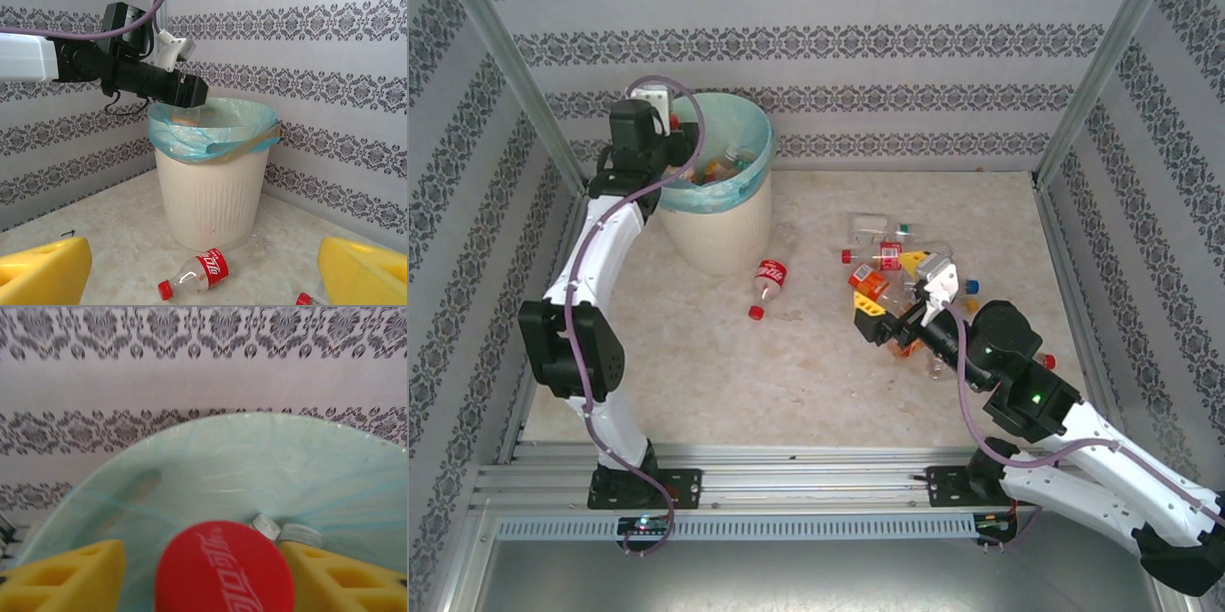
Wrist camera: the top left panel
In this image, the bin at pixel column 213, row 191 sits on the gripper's right.
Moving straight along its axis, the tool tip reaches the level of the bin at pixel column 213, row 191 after 33 centimetres.
